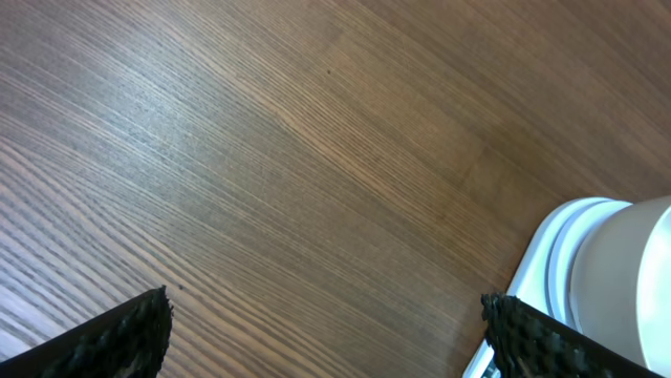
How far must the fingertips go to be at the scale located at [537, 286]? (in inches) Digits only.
10.1

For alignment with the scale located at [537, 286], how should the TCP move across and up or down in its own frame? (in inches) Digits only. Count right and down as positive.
[6.6, 4.9]

